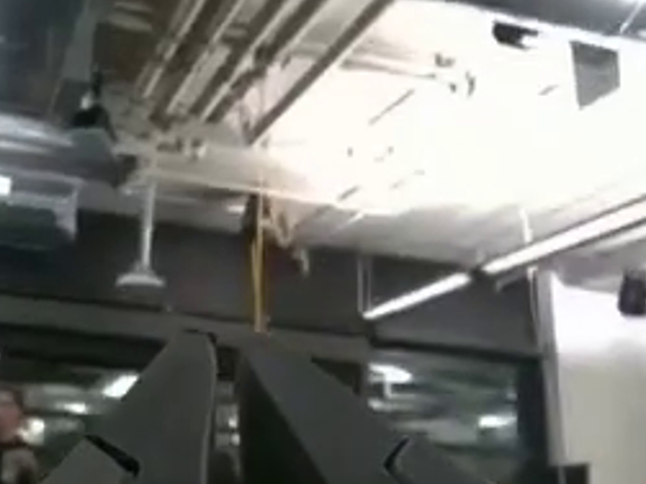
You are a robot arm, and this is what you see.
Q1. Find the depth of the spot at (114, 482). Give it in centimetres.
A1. The spot at (114, 482) sits about 6.5 centimetres away.

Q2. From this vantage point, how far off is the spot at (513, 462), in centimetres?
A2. Estimated at 507.3 centimetres.

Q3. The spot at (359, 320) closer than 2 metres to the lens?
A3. no

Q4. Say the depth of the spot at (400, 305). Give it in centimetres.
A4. Its depth is about 515.0 centimetres.

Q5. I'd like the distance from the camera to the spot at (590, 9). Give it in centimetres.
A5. Around 272.1 centimetres.

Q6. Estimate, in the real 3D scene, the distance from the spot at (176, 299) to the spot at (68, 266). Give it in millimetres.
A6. Just about 663 millimetres.

